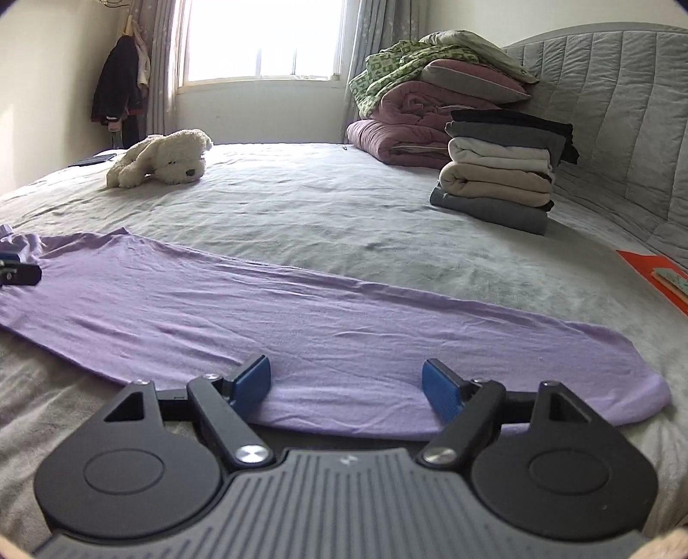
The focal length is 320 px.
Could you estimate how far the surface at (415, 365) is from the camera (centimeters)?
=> Around 17.1 centimeters.
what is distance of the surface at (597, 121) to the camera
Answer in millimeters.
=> 600 millimeters from the camera.
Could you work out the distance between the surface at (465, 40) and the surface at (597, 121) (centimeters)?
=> They're about 52.1 centimeters apart.
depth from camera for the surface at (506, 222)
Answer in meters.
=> 0.457 meters from the camera.
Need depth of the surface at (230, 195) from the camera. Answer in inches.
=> 19.2 inches.
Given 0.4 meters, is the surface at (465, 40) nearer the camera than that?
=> No.
